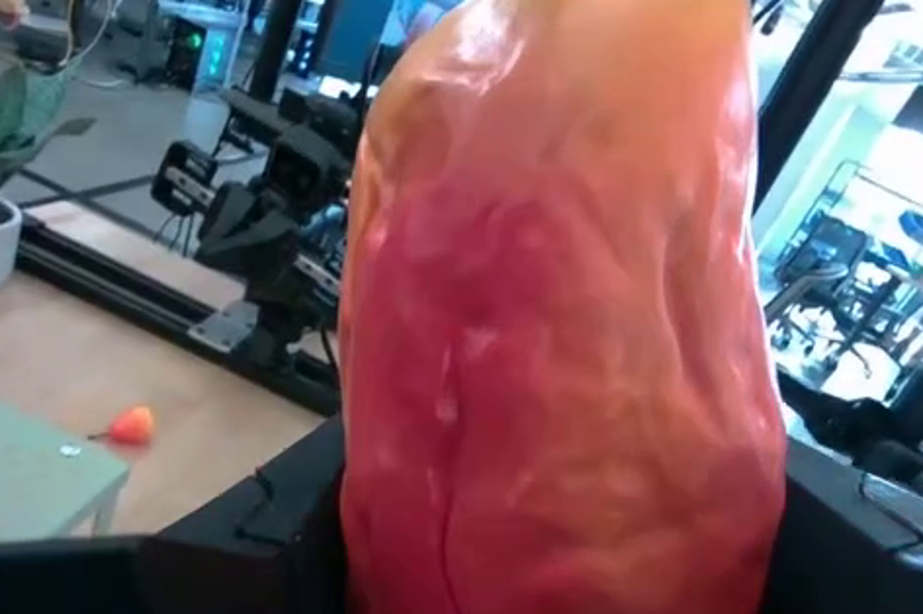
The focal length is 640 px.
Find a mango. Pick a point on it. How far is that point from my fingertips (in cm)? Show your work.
Where the fingertips would meet: at (537, 418), depth: about 11.0 cm
Mango: at (562, 321), depth: about 6.8 cm
Forward = object depth - fingertip depth = 6.8 - 11.0 = -4.2 cm
Right of the fingertips: about -0.1 cm
Down from the fingertips: about -1.8 cm
Straight-line distance = sqrt(forward^2 + right^2 + down^2) = sqrt((-4.2)^2 + (-0.1)^2 + (-1.8)^2) = 4.6 cm
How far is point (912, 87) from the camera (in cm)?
437.5
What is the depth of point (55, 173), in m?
2.79
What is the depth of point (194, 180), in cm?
50.4
